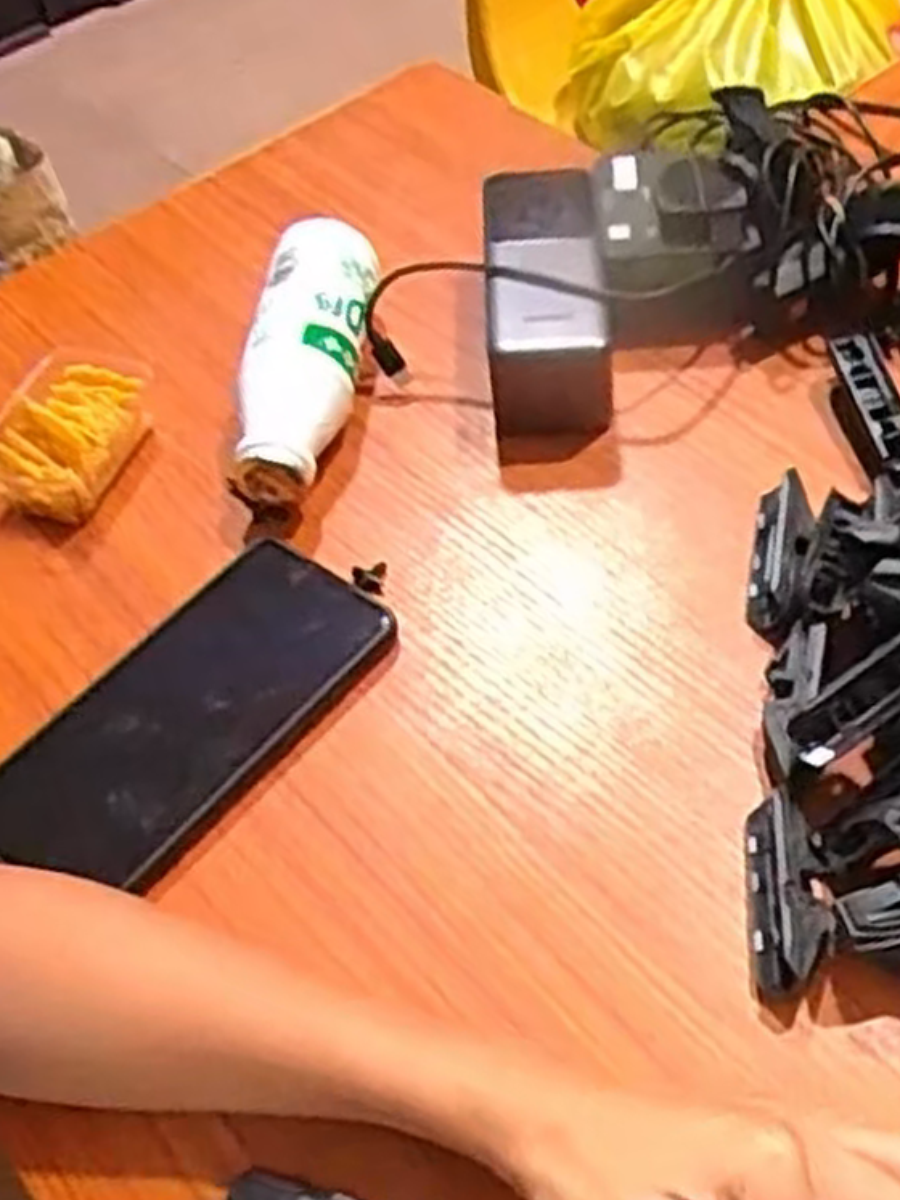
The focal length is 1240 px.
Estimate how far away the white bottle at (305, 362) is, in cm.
55.5
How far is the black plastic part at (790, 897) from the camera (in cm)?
41.3
